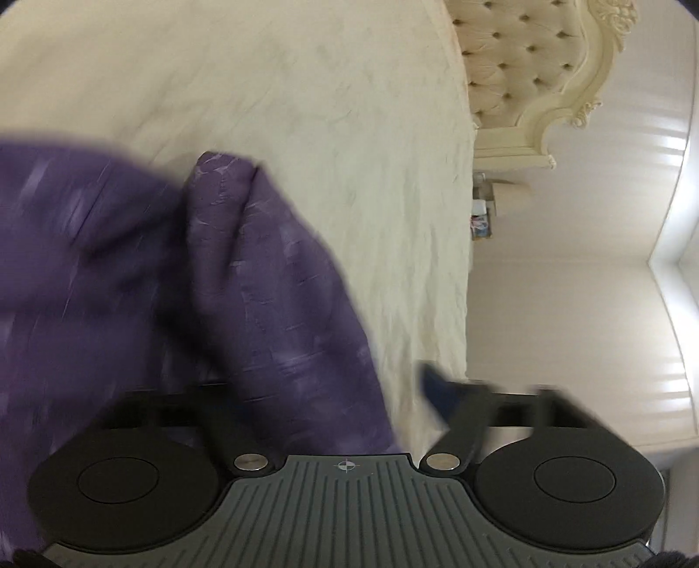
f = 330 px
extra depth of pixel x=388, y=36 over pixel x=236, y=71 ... 28.4 cm
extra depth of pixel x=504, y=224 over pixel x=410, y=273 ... 120.7 cm
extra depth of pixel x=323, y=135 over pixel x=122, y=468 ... 23.9 cm
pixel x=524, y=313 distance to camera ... 181.9 cm
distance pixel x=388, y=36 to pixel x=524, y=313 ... 181.7 cm
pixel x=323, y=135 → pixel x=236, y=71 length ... 12.1 cm
